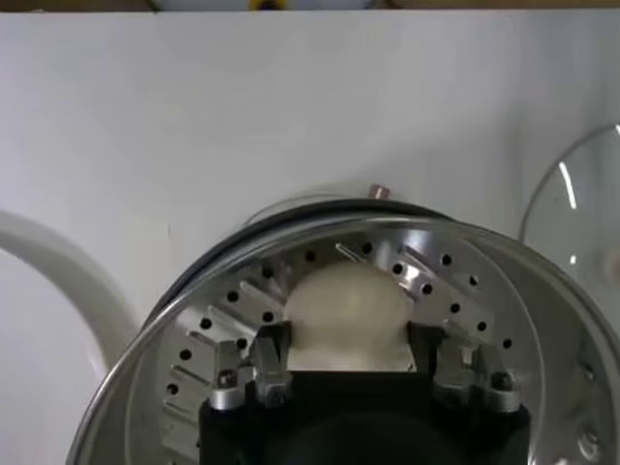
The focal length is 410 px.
> If I'm looking through this camera, how far away is the surface at x=563, y=341? Use centimetres. Number only.
25.5
> Does the camera see the surface at x=544, y=47 from a shorter distance than the perforated tray at x=490, y=310?
No.
> Distance from the surface at x=80, y=20 to the perforated tray at x=490, y=310? Use centimetres. Number only.
39.4
> what depth is the surface at x=190, y=115 at
Use centimetres. Number only.
37.0
> At what distance from the camera does the surface at x=186, y=70 appear? Use centimetres. Number only.
36.5
> Guess how far the surface at x=86, y=296 is from the lens. Use centimetres. Number only.
38.2
> Is the gap between the camera and the surface at x=80, y=20 smaller than 20 centimeters?
No.
> I want to know how far the surface at x=186, y=70 is from the surface at x=61, y=327. Use centimetres. Number only.
24.6
